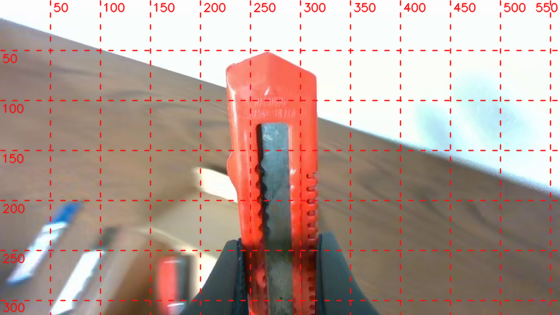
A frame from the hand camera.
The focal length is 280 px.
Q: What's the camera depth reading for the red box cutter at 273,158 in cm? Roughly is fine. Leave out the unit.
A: 7
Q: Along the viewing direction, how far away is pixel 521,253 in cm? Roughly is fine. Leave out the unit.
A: 42
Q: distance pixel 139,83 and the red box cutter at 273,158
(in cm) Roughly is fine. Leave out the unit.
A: 64
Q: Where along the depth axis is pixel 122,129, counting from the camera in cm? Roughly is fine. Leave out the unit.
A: 57
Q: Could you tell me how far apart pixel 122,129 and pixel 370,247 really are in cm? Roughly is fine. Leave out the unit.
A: 52
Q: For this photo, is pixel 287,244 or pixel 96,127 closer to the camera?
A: pixel 287,244
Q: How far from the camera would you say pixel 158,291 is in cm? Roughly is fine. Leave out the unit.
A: 45
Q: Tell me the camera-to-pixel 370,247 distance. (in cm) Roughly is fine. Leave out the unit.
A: 45
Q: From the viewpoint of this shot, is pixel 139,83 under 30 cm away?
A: no
